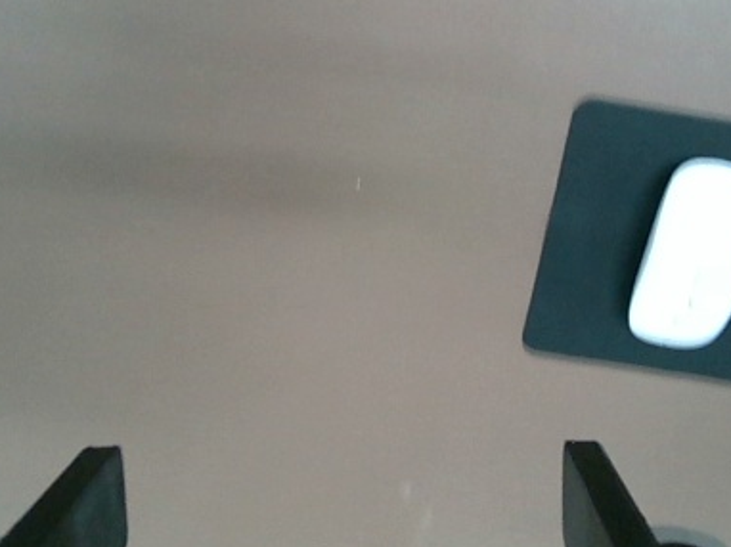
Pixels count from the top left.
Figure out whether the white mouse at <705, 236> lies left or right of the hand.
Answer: Right, I think.
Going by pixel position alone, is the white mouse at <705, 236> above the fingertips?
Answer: Yes.
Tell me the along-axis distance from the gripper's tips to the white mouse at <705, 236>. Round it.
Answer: 10in from the fingertips.
